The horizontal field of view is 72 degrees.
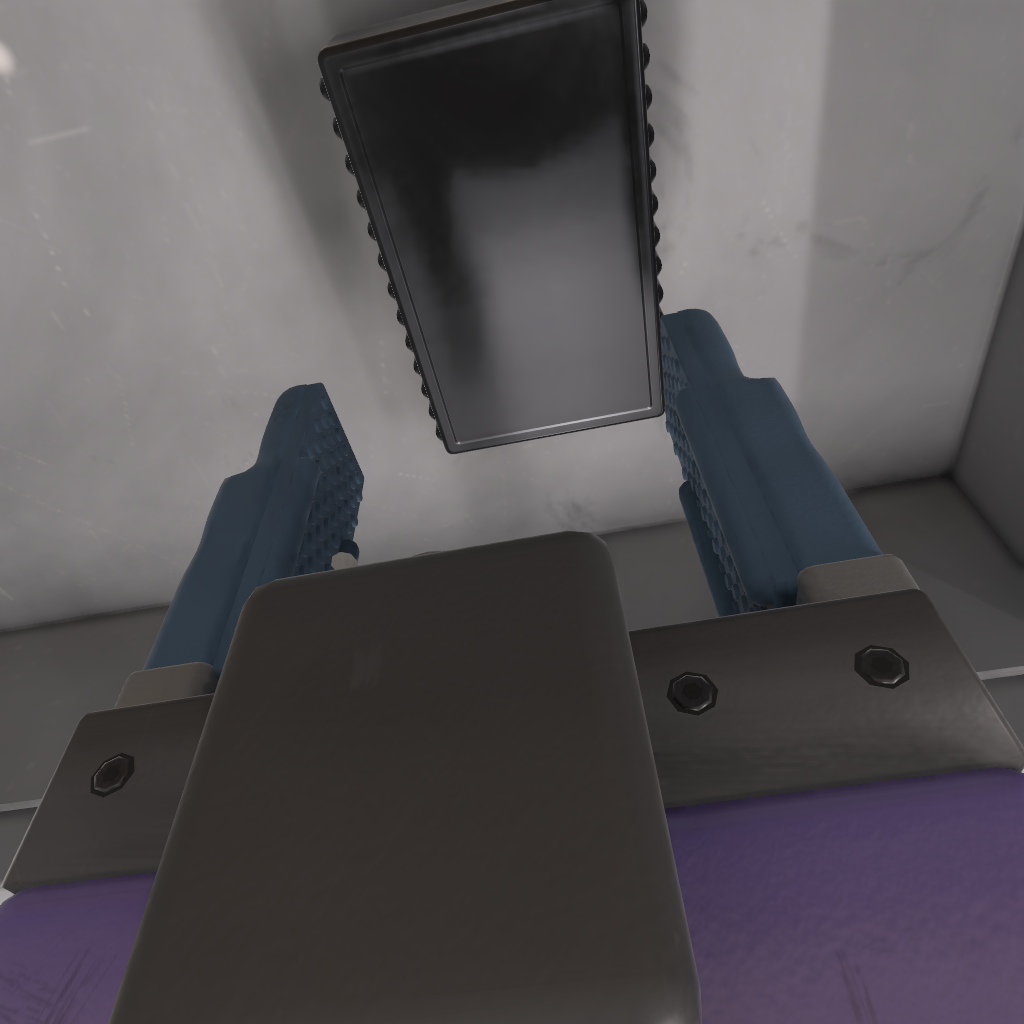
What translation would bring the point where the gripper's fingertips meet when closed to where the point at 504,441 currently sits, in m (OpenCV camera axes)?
(0.000, 0.003, 0.055)

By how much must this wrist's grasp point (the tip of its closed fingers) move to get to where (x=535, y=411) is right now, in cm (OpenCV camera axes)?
(0.9, -0.5, 4.8)

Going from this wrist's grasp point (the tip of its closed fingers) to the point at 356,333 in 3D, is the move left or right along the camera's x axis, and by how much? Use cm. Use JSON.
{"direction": "left", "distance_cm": 4.6}

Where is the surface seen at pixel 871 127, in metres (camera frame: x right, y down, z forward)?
(0.095, -0.101, 0.185)

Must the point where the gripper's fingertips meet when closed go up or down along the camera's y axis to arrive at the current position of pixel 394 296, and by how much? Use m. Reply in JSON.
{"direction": "up", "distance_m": 0.031}

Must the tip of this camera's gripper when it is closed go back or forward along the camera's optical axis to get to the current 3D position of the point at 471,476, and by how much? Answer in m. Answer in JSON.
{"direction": "forward", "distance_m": 0.102}

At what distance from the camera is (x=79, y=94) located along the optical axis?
0.569ft

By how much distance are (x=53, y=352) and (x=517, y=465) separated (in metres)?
0.15

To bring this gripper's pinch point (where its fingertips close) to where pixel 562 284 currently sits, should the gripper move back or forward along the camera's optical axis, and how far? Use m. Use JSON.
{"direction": "forward", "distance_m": 0.023}

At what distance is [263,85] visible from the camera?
0.569 ft

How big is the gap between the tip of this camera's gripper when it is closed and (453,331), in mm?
41

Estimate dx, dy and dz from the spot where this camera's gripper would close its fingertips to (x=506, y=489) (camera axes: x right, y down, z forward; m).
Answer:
(0.001, 0.016, 0.107)

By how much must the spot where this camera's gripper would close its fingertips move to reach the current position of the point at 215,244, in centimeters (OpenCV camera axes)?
(-8.2, -5.2, 4.3)

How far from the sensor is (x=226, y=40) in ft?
0.55

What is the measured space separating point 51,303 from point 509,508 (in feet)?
0.53

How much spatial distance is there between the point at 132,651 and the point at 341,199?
7.86 inches

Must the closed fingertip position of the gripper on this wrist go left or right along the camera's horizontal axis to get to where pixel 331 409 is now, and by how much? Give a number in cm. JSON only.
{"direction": "left", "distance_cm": 3.7}

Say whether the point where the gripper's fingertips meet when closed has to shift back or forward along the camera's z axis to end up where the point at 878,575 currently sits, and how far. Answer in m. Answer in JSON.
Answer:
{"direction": "back", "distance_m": 0.073}

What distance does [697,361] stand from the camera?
12.8 centimetres

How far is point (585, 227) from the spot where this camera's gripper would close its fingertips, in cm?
5.1
